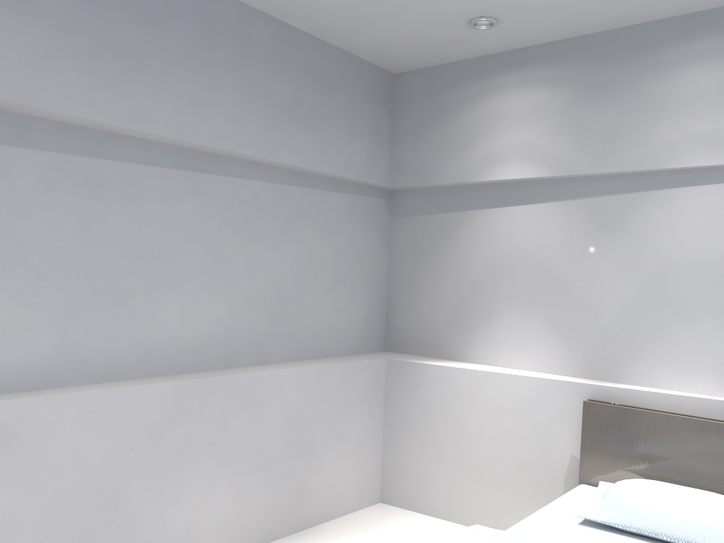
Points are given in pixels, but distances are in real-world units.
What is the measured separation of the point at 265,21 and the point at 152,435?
2.11 meters

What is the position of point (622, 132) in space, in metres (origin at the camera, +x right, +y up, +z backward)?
(1.34, 0.72, -3.23)

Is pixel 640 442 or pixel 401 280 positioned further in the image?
pixel 401 280

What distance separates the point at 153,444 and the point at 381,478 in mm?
1626

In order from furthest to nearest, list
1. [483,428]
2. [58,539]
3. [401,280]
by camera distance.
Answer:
[401,280] > [483,428] > [58,539]

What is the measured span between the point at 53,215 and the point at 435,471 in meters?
2.49

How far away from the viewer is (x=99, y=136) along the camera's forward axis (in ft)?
8.86

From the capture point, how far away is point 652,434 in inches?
116

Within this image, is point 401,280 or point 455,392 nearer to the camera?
point 455,392

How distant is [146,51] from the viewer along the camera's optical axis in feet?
8.90

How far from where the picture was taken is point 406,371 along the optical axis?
3.83m

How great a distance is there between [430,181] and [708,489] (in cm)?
222

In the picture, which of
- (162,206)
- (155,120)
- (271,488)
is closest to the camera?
(155,120)

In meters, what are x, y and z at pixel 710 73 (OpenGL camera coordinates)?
(1.66, 0.94, -2.99)

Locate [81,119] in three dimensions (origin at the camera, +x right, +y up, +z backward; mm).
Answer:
(-1134, 613, -2535)

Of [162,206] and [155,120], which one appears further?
[162,206]

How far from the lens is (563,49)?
344 centimetres

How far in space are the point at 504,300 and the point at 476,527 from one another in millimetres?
1654

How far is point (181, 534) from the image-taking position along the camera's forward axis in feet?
9.49

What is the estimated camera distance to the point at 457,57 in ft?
12.4

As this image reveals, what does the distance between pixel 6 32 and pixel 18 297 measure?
99cm

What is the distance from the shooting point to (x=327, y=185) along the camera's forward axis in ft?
12.5

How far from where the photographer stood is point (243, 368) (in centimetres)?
329
